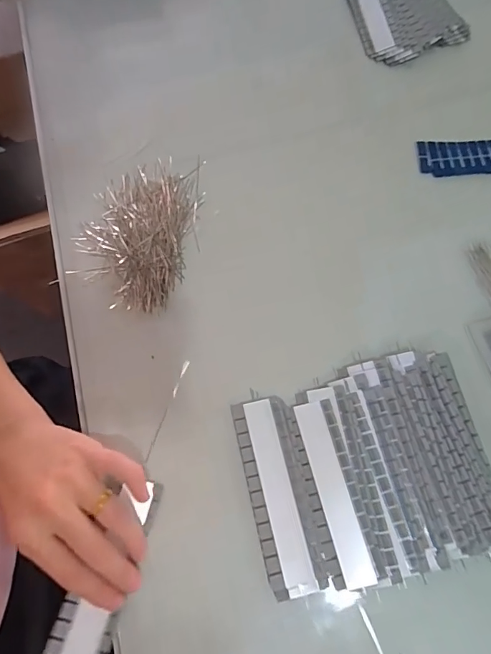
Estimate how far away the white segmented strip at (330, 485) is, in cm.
32.3
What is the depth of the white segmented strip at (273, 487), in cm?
32.4
